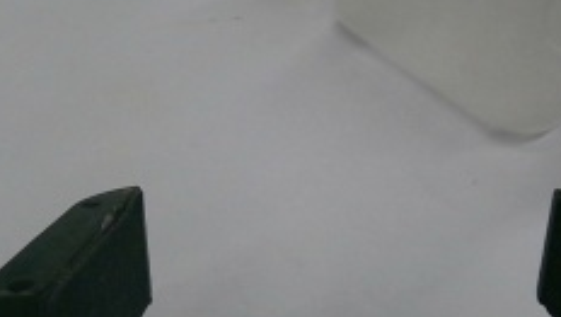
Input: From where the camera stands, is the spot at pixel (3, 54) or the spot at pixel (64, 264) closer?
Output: spot at pixel (64, 264)
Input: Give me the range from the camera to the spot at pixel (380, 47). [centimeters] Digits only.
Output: 25.7
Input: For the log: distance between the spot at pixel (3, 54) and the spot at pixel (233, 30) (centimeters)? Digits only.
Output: 11.6
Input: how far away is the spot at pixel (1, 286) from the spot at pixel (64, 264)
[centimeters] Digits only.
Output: 0.8
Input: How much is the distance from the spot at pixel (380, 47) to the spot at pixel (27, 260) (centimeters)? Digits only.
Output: 21.3
